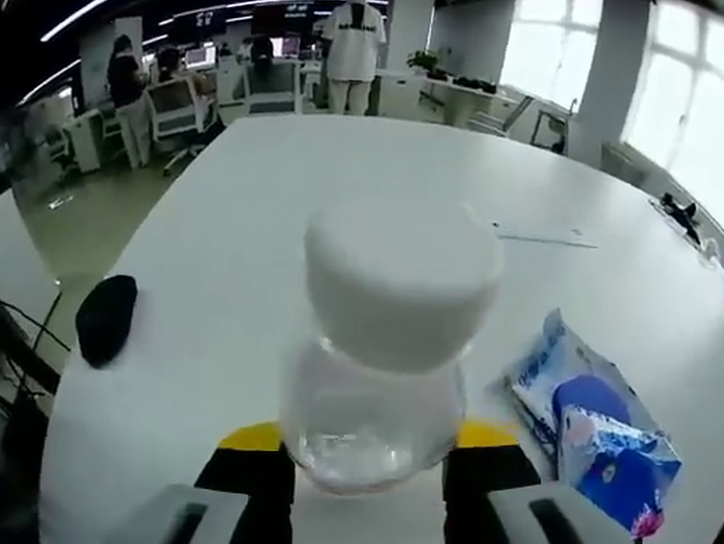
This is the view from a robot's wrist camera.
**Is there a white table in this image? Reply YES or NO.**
YES

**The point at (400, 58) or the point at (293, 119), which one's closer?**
the point at (293, 119)

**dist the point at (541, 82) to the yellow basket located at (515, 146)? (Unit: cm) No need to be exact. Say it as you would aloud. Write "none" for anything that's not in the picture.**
none

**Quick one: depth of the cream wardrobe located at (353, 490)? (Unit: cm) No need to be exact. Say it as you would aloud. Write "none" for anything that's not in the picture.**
none

